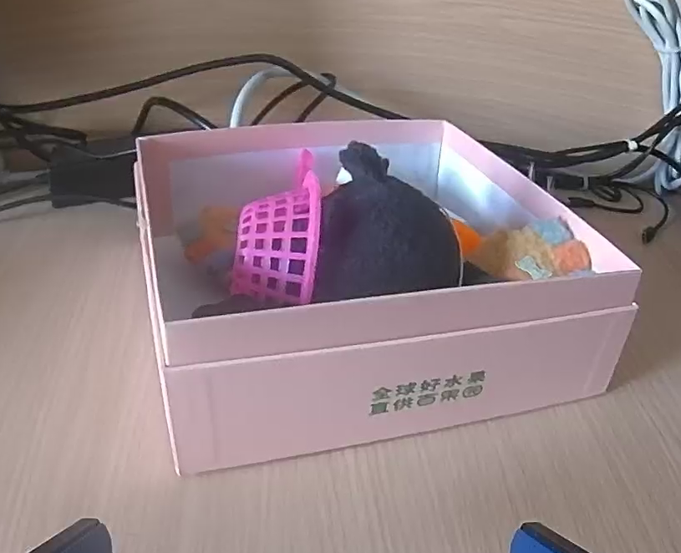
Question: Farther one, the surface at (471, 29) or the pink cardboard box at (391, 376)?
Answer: The surface at (471, 29)

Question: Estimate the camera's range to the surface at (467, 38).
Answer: About 45.5 cm

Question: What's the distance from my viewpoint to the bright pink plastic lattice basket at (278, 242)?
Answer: About 24.4 cm

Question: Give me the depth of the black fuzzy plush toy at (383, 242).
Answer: About 24.3 cm

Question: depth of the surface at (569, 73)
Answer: About 46.9 cm

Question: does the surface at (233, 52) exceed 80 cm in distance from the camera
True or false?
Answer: False

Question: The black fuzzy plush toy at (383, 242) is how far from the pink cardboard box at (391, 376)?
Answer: About 5.2 cm

